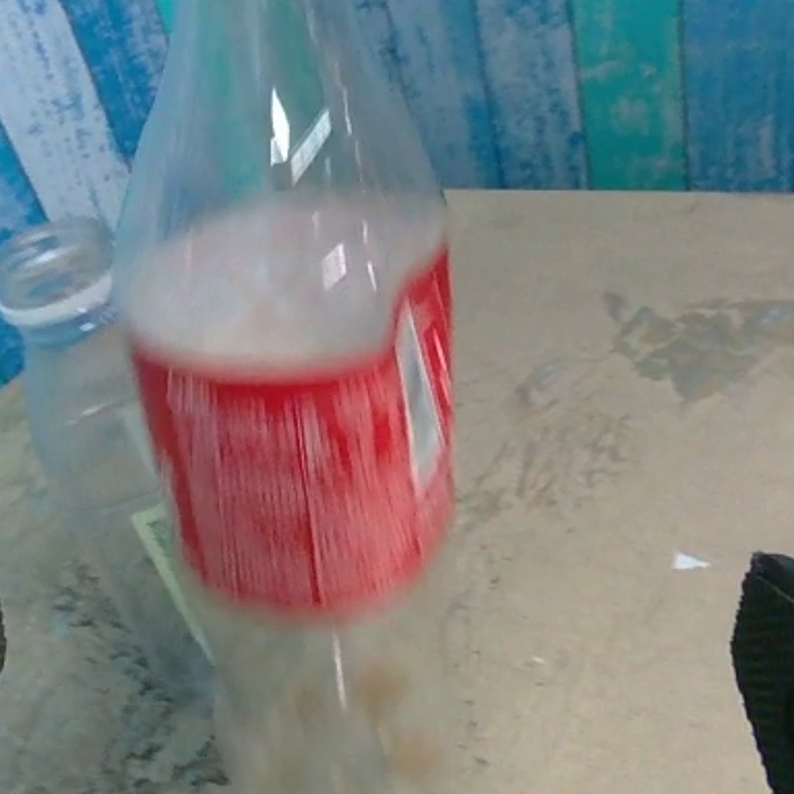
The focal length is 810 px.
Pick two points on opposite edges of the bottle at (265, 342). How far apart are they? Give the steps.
Real span ~ 6.5 cm
Endpoints: (132, 345), (450, 340)
Span in the image = sqrt((450 - 132)**2 + (345 - 340)**2) = 318 px
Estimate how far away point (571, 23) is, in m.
0.633
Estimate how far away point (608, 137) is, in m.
0.670
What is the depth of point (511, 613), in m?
0.331
